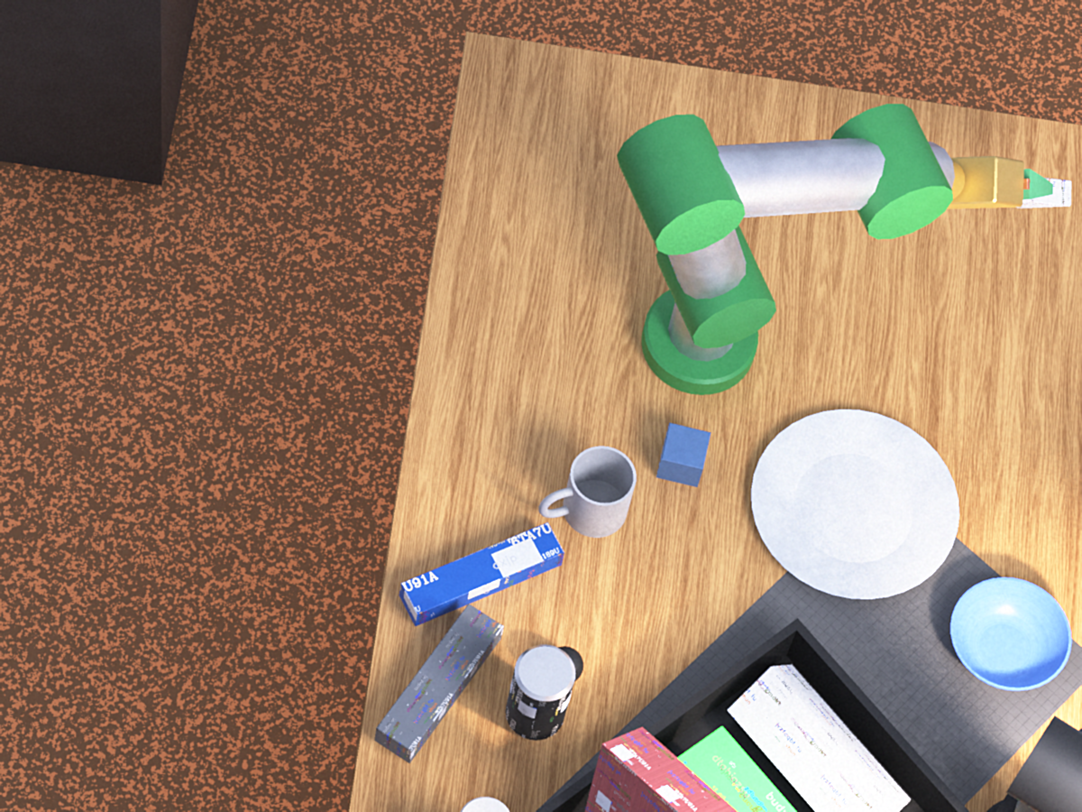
So how far away from us is point (x=803, y=481) in this picture, in m? Answer in a sentence.
The distance from the camera to point (x=803, y=481) comes out to 3.91 m.
How far does the camera sit from the plate @ (x=855, y=503), in m? Answer in a sentence.
From the viewpoint of this photo, the plate @ (x=855, y=503) is 3.90 m away.
I want to know how far the cube @ (x=683, y=455) is from the camera. (in m) Answer in a sentence.
From the lens, the cube @ (x=683, y=455) is about 3.86 m away.
Please tell me the depth of point (x=910, y=94) as seen from the camera. (in m) Answer in a sentence.
From the lens, point (x=910, y=94) is about 5.06 m away.
